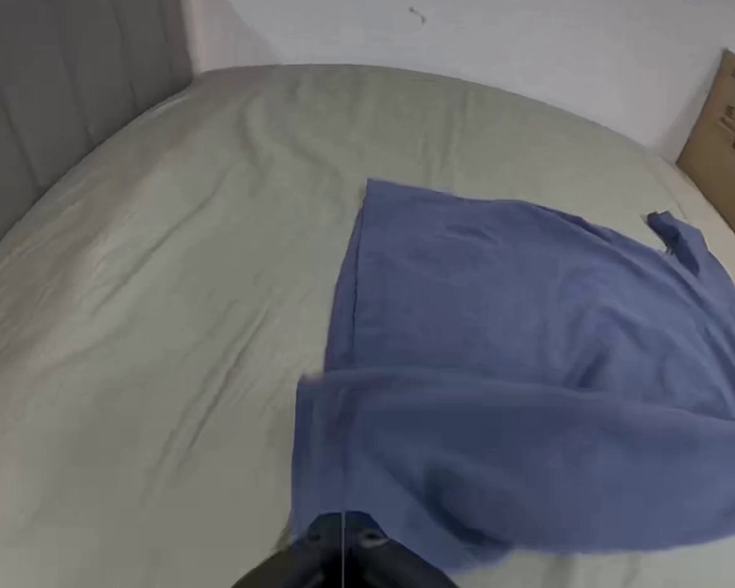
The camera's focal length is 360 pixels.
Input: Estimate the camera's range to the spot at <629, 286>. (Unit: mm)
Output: The camera is separated from the spot at <629, 286> by 307 mm.
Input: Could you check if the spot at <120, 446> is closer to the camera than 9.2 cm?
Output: no
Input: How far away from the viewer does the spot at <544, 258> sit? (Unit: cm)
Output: From where the picture was taken, the spot at <544, 258> is about 31.1 cm away.
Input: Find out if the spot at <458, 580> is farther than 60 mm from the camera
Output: yes
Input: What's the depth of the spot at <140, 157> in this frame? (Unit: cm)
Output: From the lens, the spot at <140, 157> is about 42.8 cm away.
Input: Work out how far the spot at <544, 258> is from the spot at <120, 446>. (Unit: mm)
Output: The segment joining the spot at <544, 258> and the spot at <120, 446> has a length of 367 mm.
